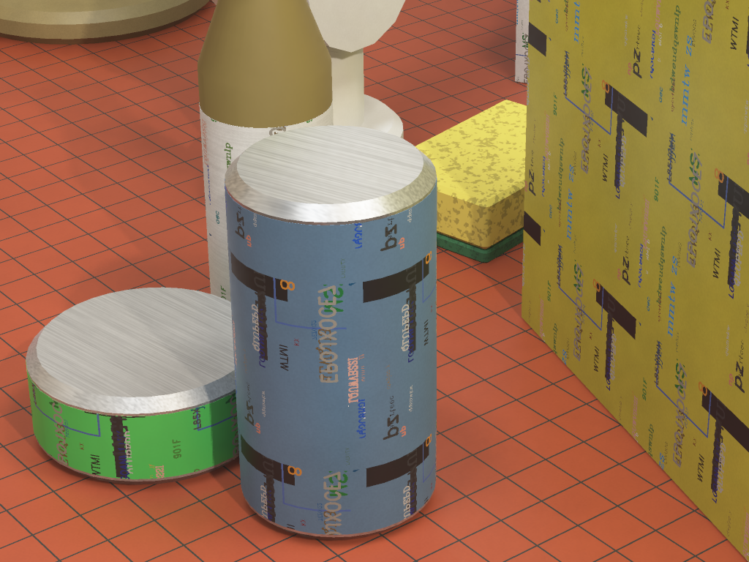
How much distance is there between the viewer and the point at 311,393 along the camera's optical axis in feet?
2.018

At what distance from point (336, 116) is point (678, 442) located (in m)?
0.244

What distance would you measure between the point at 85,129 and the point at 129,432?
31.0 centimetres

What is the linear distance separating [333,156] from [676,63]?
0.111 m

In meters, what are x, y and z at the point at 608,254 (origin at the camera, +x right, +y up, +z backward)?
(0.081, 0.009, -0.688)

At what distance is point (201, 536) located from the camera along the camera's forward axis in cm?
64.8

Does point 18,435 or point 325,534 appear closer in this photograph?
point 325,534

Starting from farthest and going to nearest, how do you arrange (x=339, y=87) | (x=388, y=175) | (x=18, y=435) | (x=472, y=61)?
(x=472, y=61) > (x=339, y=87) > (x=18, y=435) > (x=388, y=175)

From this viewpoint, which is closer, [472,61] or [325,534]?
[325,534]

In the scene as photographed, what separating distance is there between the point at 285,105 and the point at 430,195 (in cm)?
11.7

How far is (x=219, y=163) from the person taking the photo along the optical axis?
2.366ft

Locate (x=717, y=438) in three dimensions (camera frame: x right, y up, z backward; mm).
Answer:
(110, -51, -635)

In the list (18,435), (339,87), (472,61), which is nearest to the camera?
(18,435)

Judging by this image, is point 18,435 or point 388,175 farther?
point 18,435

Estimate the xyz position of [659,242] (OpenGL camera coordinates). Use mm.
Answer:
(94, 13, -649)

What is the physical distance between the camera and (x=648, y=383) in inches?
26.63

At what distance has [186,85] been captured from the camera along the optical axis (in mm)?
986

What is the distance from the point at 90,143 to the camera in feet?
3.041

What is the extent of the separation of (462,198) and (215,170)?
0.126m

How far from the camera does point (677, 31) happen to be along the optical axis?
2.005 ft

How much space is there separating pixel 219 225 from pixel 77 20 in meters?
0.330

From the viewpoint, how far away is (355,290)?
1.963 ft

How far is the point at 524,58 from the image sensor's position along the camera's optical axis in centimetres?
97.6
